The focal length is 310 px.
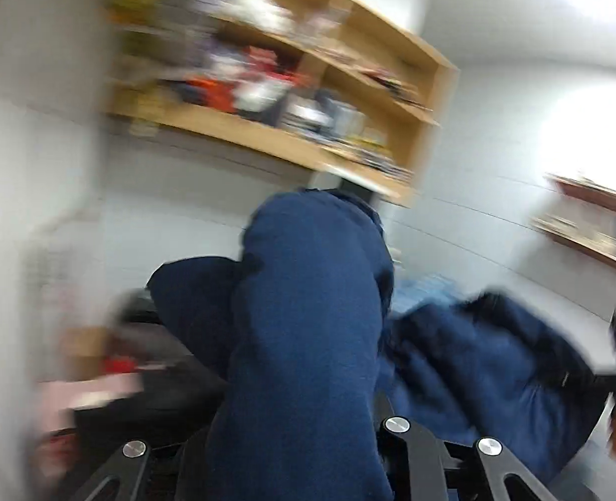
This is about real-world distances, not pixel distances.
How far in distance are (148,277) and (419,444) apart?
1.496 metres

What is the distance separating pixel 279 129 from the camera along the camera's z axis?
1173 millimetres

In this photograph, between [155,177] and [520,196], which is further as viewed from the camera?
[520,196]

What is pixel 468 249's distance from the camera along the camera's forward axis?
1980mm

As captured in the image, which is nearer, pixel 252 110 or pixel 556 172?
pixel 252 110

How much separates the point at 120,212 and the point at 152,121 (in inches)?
19.06

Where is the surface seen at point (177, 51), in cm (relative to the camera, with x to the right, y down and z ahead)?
(-40.4, -63.8, 75.0)

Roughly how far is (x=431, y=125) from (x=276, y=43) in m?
0.888

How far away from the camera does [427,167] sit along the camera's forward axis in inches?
97.71

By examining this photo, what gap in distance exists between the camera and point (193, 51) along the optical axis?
741mm

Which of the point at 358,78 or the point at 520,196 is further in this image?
the point at 520,196

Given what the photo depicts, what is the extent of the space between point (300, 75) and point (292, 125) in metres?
0.227

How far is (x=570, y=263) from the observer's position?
1.282 m

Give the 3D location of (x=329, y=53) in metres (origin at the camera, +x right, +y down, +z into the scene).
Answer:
(0.088, -0.868, 1.137)

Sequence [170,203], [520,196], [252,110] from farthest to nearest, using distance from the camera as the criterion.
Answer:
[520,196], [170,203], [252,110]

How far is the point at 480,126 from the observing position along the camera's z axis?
6.667ft

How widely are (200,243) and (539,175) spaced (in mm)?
2071

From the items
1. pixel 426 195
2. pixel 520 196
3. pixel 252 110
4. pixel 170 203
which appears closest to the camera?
pixel 252 110

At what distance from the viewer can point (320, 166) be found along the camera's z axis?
127.9 centimetres

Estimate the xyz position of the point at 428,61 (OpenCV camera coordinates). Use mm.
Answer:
(645, -1071, 1368)

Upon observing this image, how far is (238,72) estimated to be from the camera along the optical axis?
3.348 ft

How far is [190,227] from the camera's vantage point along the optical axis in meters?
1.370

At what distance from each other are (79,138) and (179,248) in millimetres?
751
